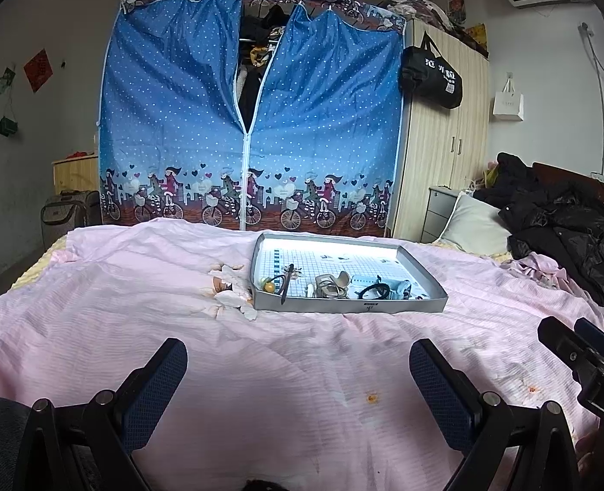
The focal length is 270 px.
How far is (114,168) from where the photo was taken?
1.001 m

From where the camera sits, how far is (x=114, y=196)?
1.046 metres

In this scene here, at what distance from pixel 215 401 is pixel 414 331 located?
0.977 feet

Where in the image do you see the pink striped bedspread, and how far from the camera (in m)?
(122, 319), 0.269 m

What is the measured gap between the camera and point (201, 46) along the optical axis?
2.889ft

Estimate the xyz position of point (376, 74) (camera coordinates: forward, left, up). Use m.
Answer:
(1.096, -0.378, 0.868)

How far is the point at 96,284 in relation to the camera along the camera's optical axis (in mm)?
314

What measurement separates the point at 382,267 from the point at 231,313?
0.359 metres

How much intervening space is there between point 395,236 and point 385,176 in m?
0.370

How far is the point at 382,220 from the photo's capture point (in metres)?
1.417

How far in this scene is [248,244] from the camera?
60.1 centimetres

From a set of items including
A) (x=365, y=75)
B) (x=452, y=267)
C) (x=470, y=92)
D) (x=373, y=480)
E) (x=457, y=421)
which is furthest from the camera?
(x=470, y=92)

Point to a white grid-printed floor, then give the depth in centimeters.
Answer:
[337, 261], 58.0 centimeters

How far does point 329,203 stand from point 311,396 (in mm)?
1104

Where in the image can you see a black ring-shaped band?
(374, 292)

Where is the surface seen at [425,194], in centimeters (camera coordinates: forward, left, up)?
(142.0, -72.4, 30.9)

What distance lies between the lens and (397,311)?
0.411 metres

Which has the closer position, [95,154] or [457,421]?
[457,421]

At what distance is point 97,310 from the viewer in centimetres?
26.4

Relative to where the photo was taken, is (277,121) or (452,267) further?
(277,121)
